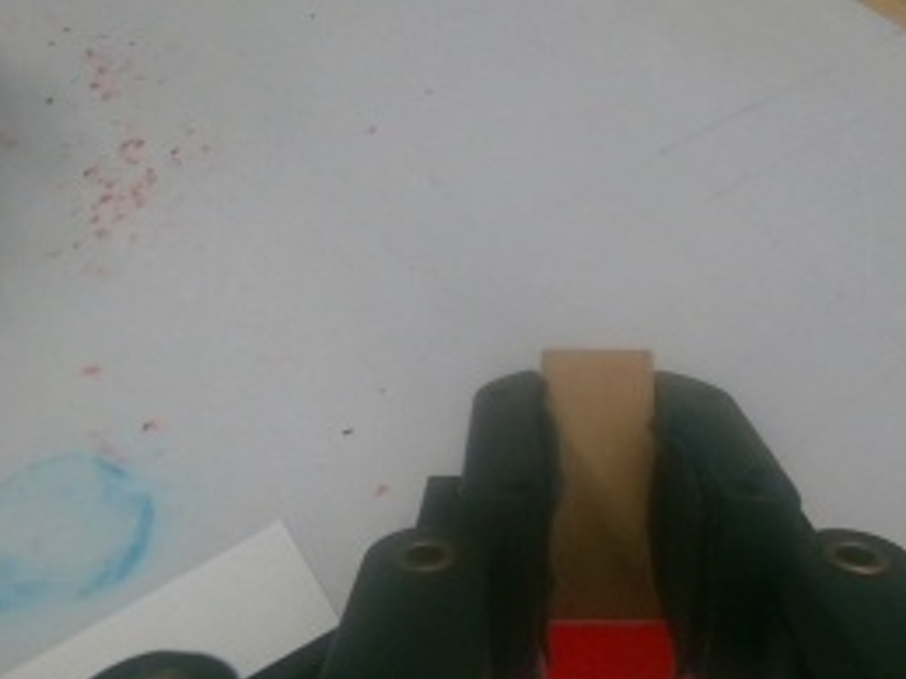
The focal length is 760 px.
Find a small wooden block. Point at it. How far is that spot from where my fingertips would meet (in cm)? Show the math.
Where the fingertips would meet: at (593, 474), depth ≈ 11.2 cm
Small wooden block: at (599, 383), depth ≈ 10.3 cm
Forward = object depth - fingertip depth = 10.3 - 11.2 = -0.9 cm
Right of the fingertips ≈ 0.0 cm
Down from the fingertips ≈ -1.3 cm
Straight-line distance = √(forward² + right² + down²) = √((-0.9)² + 0.0² + (-1.3)²) = 1.6 cm
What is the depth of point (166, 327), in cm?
23.8
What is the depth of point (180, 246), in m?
0.256
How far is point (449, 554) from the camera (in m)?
0.074
